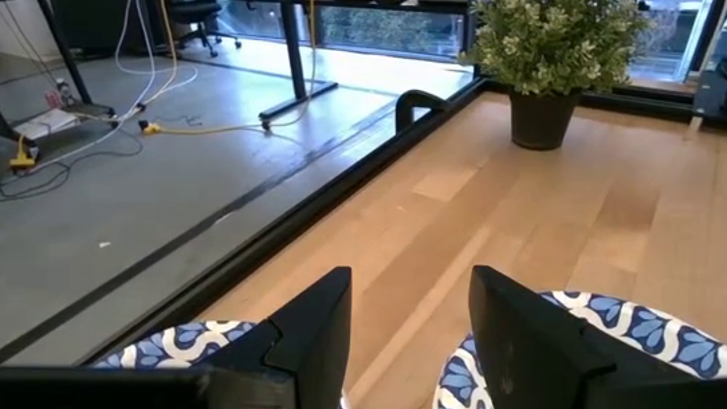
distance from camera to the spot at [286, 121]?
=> Roughly 293.4 cm.
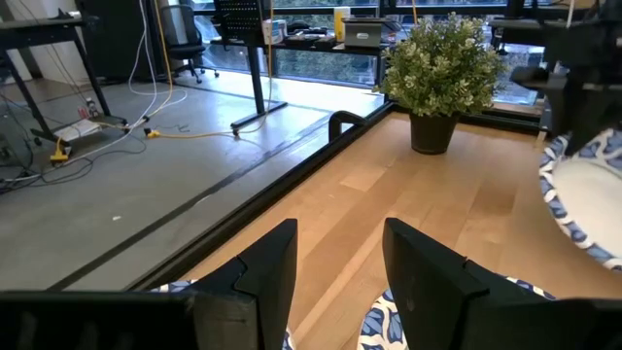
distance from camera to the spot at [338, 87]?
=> Roughly 382.0 cm.
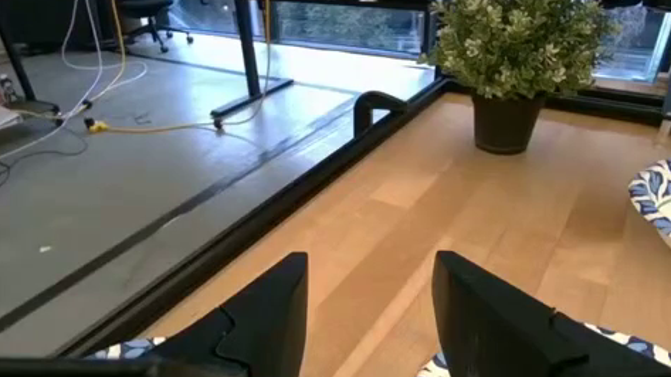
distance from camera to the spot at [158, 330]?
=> Roughly 34.6 cm.
